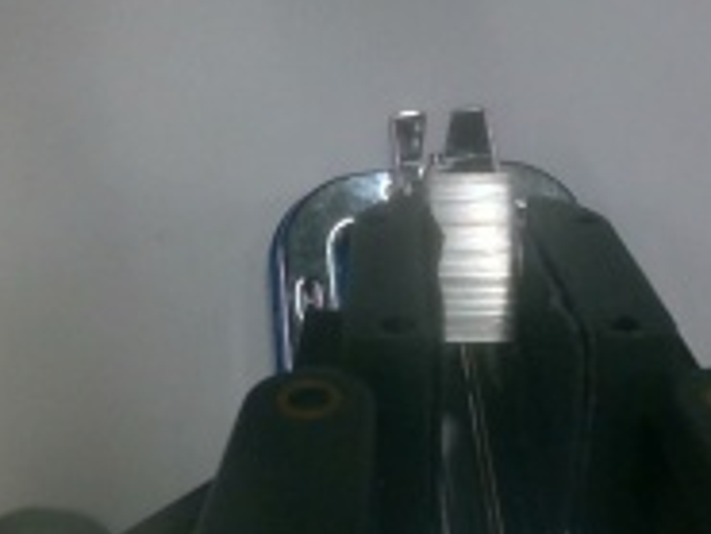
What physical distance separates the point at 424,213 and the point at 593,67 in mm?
91

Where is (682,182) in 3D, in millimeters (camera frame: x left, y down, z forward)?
(-63, -16, 158)

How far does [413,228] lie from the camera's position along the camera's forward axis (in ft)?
0.31

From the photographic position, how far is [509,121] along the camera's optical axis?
0.17m

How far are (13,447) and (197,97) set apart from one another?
0.07 m

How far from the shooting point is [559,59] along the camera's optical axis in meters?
0.17

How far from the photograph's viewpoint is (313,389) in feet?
0.24

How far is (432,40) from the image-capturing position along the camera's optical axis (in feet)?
0.57

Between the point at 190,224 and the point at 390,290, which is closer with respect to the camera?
the point at 390,290

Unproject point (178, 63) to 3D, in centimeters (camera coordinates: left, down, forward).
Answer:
(3.6, -4.2, 17.2)

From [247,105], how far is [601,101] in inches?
2.82

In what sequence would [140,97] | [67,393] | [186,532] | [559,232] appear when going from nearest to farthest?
1. [186,532]
2. [559,232]
3. [67,393]
4. [140,97]

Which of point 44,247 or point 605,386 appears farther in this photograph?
point 44,247

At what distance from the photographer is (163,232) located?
158 mm

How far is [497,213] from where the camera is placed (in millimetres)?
95

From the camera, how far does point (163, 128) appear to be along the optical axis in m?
0.17

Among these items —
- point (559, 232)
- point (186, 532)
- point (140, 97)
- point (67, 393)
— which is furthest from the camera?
point (140, 97)

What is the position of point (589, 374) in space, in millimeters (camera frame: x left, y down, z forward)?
(-21, 10, 74)

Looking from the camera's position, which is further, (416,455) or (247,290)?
(247,290)

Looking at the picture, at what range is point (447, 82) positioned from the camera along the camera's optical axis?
0.552 ft

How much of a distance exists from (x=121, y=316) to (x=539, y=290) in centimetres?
8.9

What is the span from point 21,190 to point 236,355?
0.179 ft

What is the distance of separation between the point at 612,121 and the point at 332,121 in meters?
0.06
